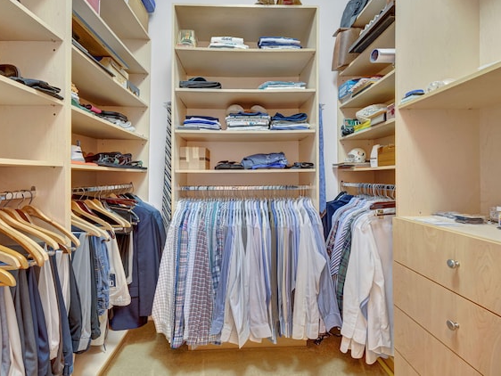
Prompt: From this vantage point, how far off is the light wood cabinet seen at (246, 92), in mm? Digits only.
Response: 1808

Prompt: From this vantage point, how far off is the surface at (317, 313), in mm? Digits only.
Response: 1555

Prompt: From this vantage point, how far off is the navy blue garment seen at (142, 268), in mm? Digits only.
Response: 1726

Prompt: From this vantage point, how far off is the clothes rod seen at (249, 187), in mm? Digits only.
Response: 1852

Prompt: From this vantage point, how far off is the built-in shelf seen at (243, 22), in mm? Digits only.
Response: 1870

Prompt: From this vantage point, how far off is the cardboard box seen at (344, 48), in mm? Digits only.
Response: 1864

